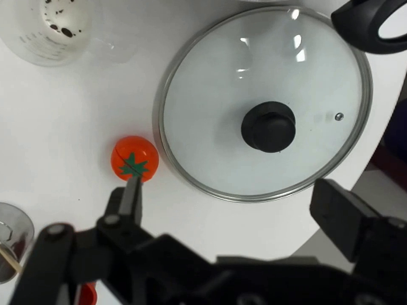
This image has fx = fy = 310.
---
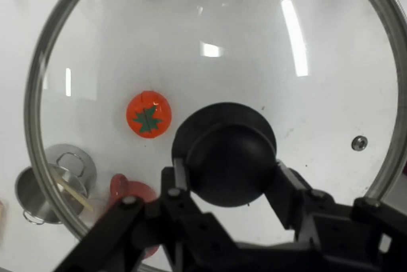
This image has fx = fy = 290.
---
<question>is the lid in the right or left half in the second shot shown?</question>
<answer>left</answer>
